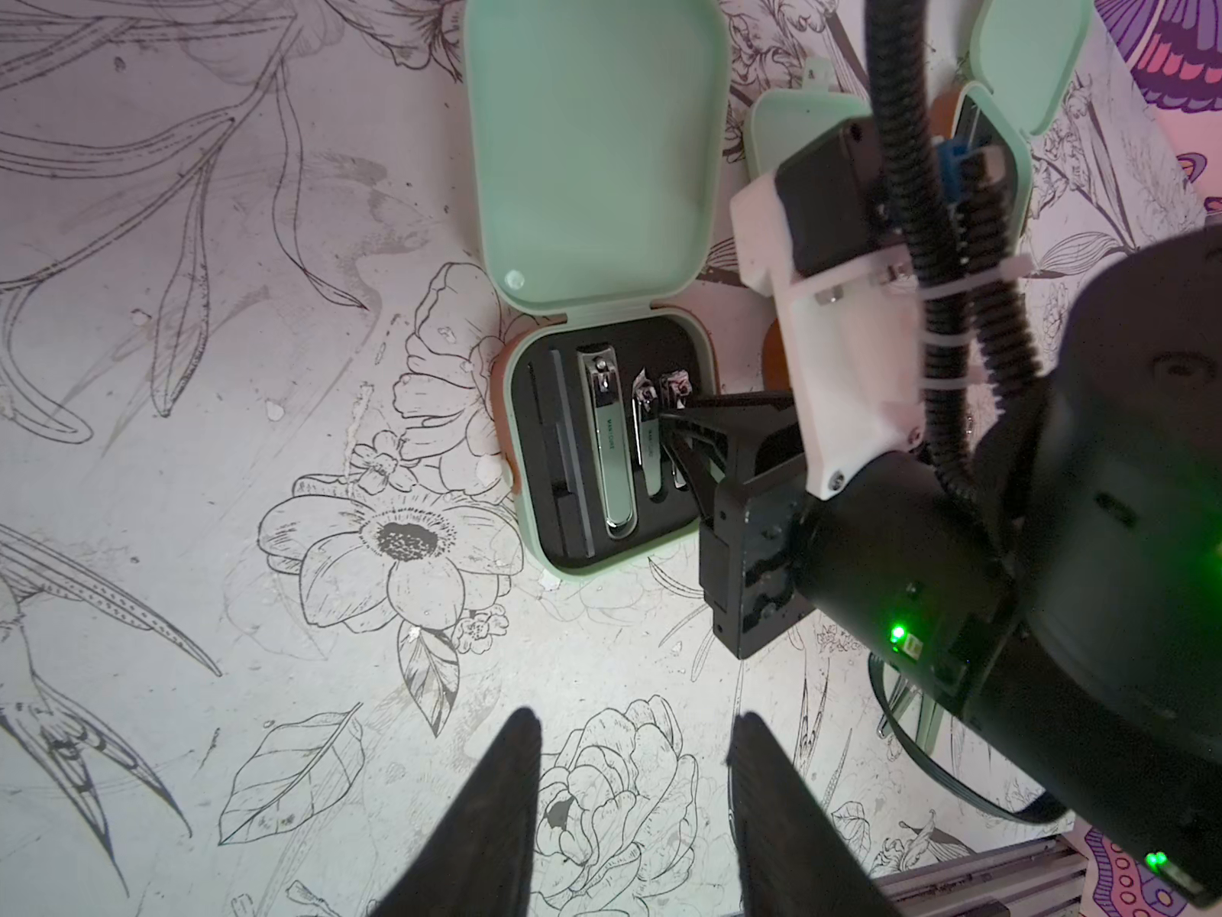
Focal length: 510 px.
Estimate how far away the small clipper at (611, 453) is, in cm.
22.5
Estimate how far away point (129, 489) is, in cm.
16.9
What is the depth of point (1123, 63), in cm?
47.8
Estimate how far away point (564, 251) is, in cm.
20.7
